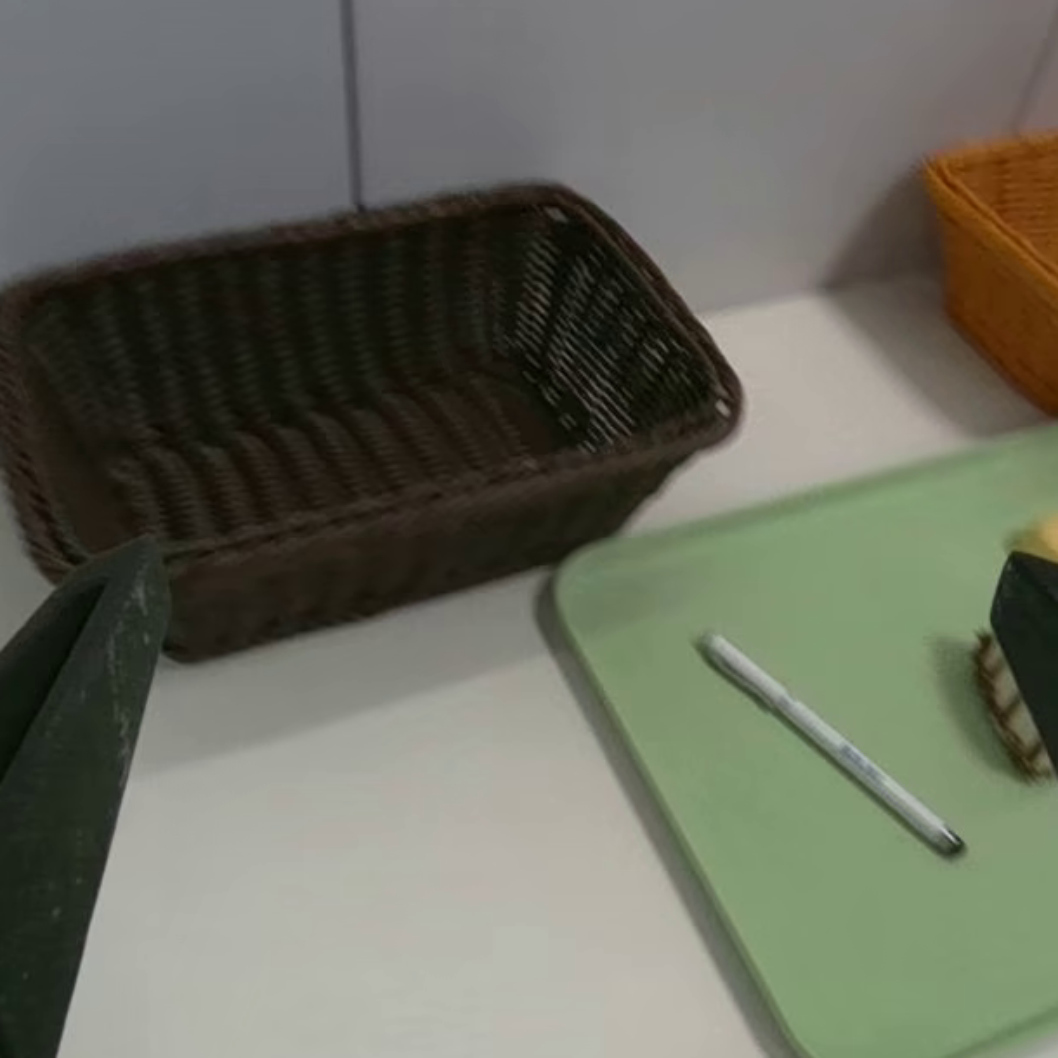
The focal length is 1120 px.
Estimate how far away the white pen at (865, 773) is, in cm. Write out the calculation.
Real size ~ 13.7 cm
Edges: (703, 639), (961, 852)
Size in the image = sqrt((961 - 703)**2 + (852 - 639)**2) = 335 px
Depth = focal length * real size / size in the image = 1120 * 13.7 / 335 = 45.8 cm
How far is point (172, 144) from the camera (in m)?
0.494
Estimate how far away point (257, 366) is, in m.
0.562
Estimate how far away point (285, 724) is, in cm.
47.8
